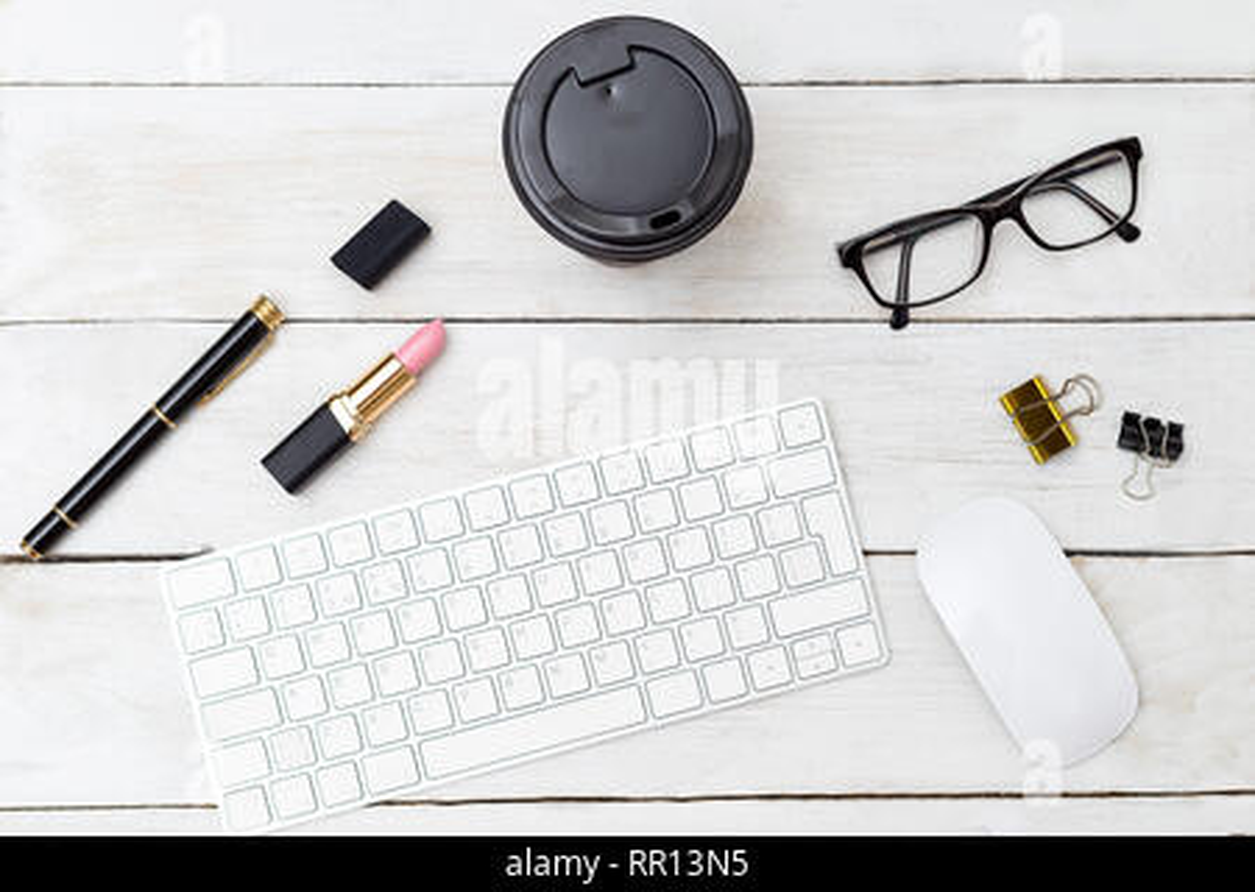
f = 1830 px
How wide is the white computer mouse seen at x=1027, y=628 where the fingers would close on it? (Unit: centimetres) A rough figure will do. 6 centimetres.
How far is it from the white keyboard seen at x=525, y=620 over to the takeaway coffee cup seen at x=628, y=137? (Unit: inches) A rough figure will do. 8 inches.
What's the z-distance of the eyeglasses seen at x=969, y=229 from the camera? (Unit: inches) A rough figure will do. 30 inches.
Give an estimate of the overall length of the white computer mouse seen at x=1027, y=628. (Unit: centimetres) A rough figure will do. 11 centimetres.
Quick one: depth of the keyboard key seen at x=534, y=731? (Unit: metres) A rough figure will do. 0.74 metres.
